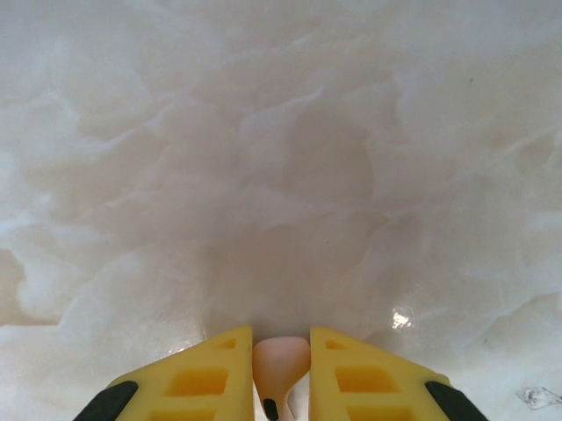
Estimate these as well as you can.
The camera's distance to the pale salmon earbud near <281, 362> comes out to 3in.
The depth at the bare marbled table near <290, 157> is 3in.
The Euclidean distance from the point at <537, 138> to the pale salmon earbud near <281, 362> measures 3in.
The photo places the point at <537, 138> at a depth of 3in.
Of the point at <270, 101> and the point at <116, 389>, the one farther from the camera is the point at <270, 101>.
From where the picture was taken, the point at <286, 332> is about 4in away.
